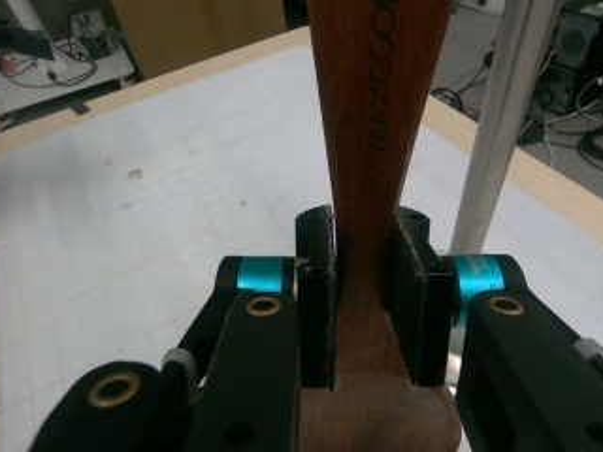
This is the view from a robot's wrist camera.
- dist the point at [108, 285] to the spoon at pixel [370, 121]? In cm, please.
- 38.7 cm.
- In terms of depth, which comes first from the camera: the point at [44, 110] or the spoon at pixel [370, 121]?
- The spoon at pixel [370, 121].
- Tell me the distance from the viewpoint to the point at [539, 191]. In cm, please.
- 41.3 cm.
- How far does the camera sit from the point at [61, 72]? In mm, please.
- 2048 mm.
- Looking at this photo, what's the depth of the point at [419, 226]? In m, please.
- 0.090 m.
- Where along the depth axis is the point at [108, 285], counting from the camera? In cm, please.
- 39.6 cm.
